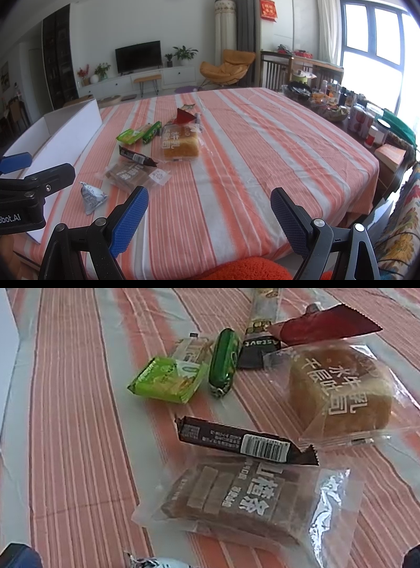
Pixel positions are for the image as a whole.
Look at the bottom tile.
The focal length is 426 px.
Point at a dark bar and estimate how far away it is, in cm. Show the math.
Pixel: (245, 441)
Opposite edges: (176, 427), (316, 458)
Span in pixels = √((316 - 176)² + (458 - 427)²) = 143 px
Actual span ≈ 10.4 cm
Depth = focal length × actual span / span in pixels = 426 × 10.4 / 143 = 31.0 cm
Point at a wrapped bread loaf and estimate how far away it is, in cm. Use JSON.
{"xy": [342, 388], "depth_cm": 30.3}
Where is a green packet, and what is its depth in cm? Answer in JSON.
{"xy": [166, 379], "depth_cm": 36.6}
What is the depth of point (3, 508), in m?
0.296
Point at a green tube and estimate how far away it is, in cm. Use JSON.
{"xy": [224, 361], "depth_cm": 39.5}
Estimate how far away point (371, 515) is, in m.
0.281
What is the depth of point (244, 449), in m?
0.295
